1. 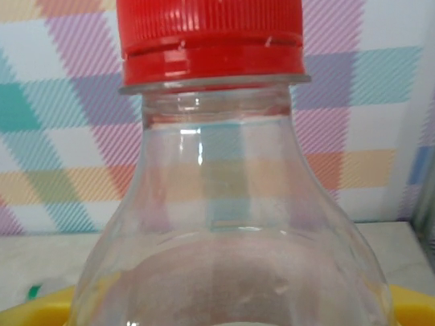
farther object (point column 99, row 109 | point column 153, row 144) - point column 99, row 109
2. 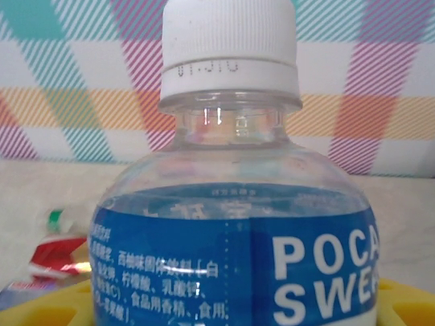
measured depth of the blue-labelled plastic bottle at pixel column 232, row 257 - 0.051 metres
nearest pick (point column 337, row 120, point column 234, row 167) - point column 234, row 167
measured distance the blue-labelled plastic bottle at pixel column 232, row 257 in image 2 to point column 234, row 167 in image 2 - 0.020 metres
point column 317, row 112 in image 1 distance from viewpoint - 0.507 metres
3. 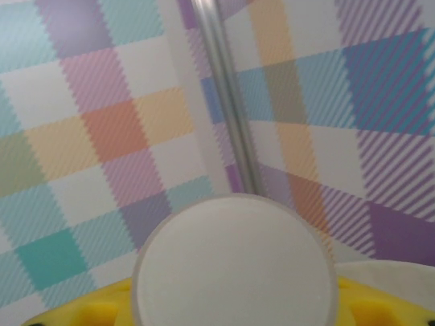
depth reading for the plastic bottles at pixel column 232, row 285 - 0.057 metres
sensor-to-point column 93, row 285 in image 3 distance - 0.577 metres
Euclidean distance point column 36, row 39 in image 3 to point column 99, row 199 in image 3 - 0.269 metres
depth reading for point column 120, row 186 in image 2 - 0.068 metres
